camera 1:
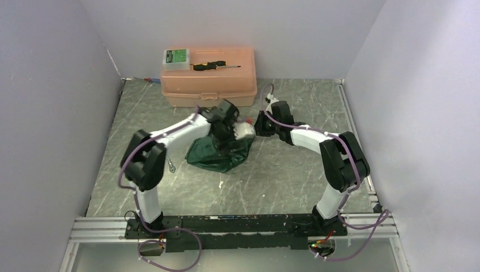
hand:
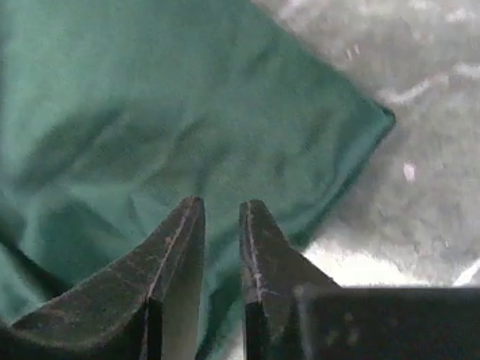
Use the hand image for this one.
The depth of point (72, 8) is 10 inches.
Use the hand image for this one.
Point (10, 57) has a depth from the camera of 11 inches.
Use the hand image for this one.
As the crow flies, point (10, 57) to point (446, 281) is 8 inches.
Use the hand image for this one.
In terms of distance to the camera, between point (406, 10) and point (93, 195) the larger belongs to point (93, 195).
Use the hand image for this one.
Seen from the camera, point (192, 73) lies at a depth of 9 inches.
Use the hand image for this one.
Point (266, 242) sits 4 inches from the camera.
